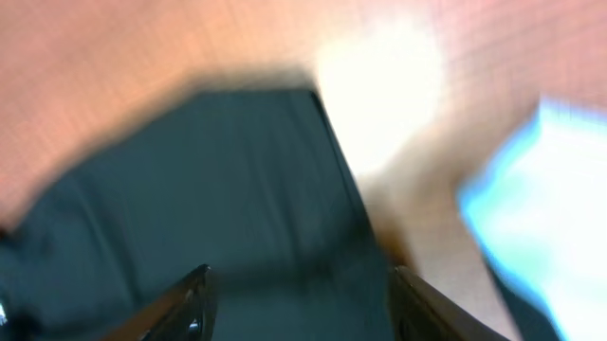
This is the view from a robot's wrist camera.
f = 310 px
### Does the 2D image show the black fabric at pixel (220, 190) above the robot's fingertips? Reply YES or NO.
YES.

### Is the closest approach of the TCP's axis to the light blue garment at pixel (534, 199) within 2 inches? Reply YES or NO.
NO.

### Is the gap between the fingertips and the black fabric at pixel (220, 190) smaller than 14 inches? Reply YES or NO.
YES.

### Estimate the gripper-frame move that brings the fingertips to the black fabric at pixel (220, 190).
Left: 2.5 inches, down: 1.8 inches, forward: 5.6 inches.

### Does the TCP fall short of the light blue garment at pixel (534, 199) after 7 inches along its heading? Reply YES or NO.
NO.

